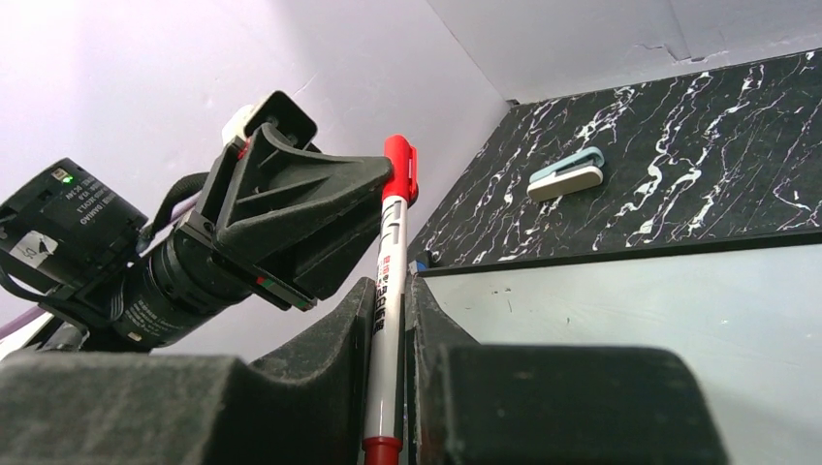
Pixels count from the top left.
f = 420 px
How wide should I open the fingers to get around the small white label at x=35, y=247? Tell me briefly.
That'd be about 1.9 cm.
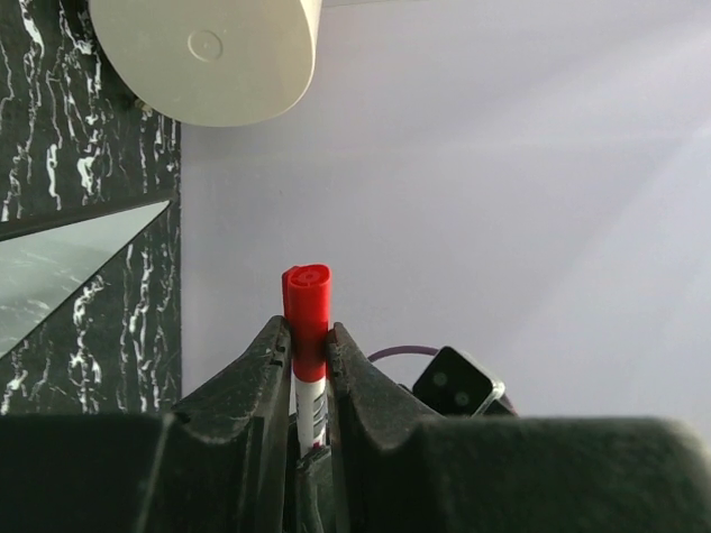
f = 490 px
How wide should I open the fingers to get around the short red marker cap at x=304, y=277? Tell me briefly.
That'd be about 1.1 cm.
